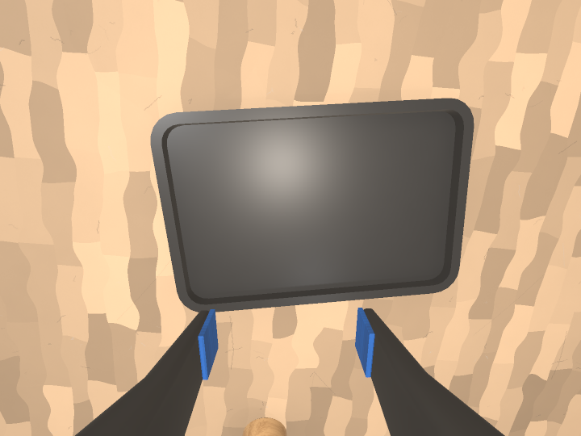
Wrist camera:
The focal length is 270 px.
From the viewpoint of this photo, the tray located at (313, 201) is 20.2 centimetres away.
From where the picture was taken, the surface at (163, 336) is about 22.6 centimetres away.
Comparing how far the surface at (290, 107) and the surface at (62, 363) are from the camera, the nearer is the surface at (290, 107).
